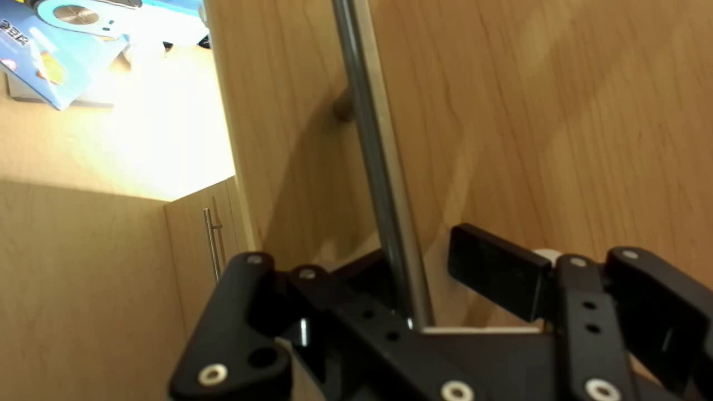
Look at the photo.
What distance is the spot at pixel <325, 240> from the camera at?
Measured from the camera, the spot at pixel <325, 240> is 158 millimeters away.
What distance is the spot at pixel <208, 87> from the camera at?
Measured from the camera, the spot at pixel <208, 87> is 1168 millimeters away.
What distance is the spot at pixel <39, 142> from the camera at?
Measured from the camera, the spot at pixel <39, 142> is 874 millimeters away.
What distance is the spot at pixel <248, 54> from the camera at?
Measured from the camera, the spot at pixel <248, 54> is 156 millimeters away.
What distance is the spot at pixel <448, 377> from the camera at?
Measured from the camera, the spot at pixel <448, 377> is 72 millimeters away.
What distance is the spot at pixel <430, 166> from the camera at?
Measured from the camera, the spot at pixel <430, 166> is 174 millimeters away.
